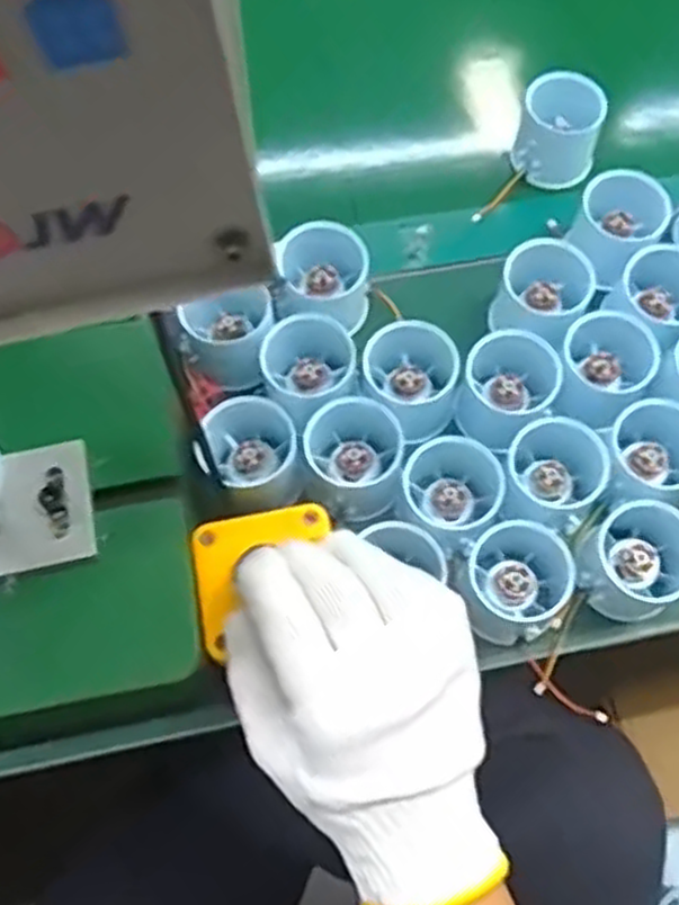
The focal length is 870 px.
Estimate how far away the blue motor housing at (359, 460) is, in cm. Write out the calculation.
Edges: (353, 396), (353, 525)
Actual size ≈ 7.0 cm
Size in pixels = 525 − 396 = 129 px
Depth = focal length × actual size / size in pixels = 870 × 7.0 / 129 = 47.2 cm
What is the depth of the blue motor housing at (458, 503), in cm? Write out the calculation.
Edges: (410, 454), (492, 523)
Actual size ≈ 5.7 cm
Size in pixels = √((492 − 410)² + (523 − 454)²) = 107 px
Depth = focal length × actual size / size in pixels = 870 × 5.7 / 107 = 46.3 cm
